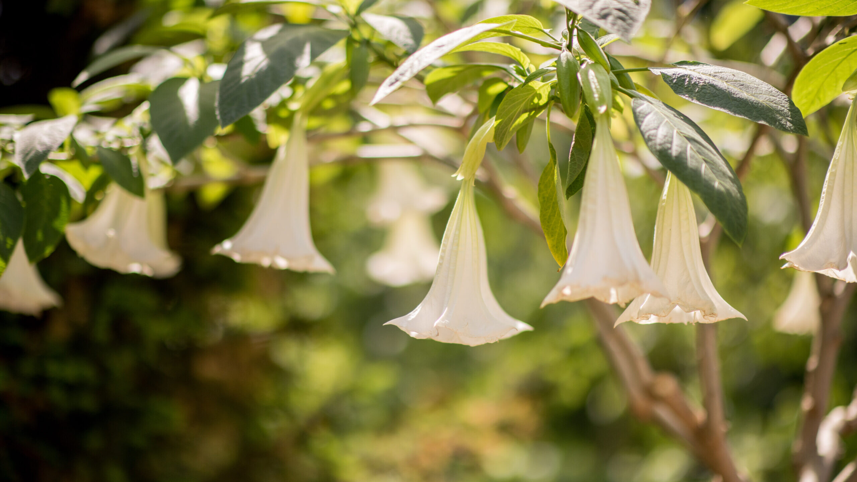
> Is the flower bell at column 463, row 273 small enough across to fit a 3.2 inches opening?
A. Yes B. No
B. No
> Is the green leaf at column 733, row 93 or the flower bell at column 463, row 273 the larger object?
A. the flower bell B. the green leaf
A. the flower bell
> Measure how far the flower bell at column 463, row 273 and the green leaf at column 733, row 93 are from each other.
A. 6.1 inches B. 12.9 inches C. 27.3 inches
B. 12.9 inches
